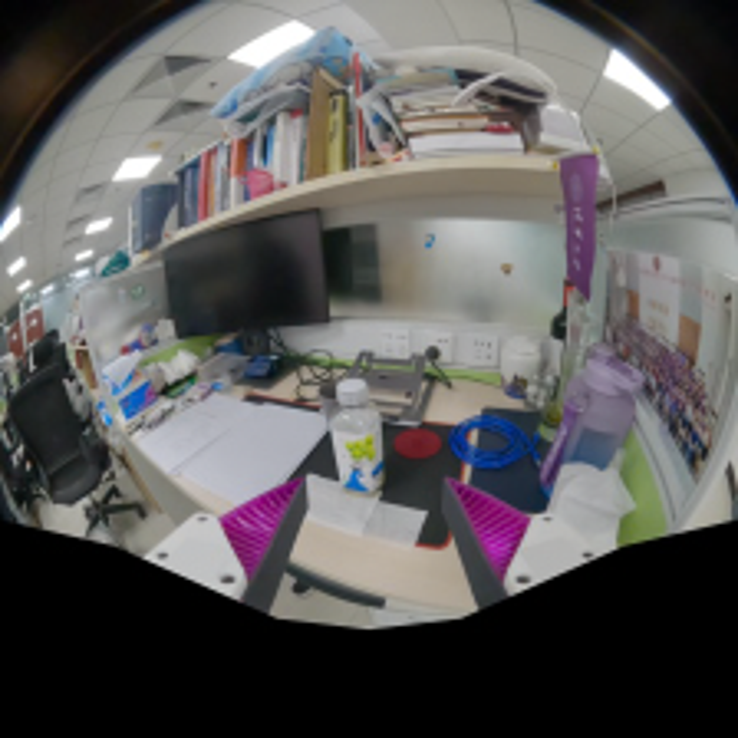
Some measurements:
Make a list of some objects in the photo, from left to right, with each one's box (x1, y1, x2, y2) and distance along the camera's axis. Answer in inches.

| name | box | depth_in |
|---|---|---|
| white paper sheet | [138, 395, 254, 474] | 24.2 |
| black computer monitor | [165, 211, 329, 336] | 28.7 |
| white paper sheet | [181, 402, 326, 504] | 19.9 |
| book | [231, 138, 247, 208] | 20.4 |
| book | [270, 112, 290, 188] | 18.2 |
| black desk mat | [293, 425, 461, 547] | 16.8 |
| white paper sheet | [306, 474, 379, 537] | 15.6 |
| book | [326, 92, 349, 175] | 17.7 |
| clear plastic bottle | [329, 379, 385, 494] | 13.6 |
| white paper sheet | [362, 501, 428, 547] | 13.8 |
| red round coaster | [395, 428, 441, 458] | 20.3 |
| book | [409, 132, 524, 158] | 13.0 |
| blue cable coil | [448, 415, 540, 468] | 18.1 |
| black desk mat | [471, 409, 550, 514] | 15.2 |
| purple pennant | [560, 155, 600, 300] | 10.9 |

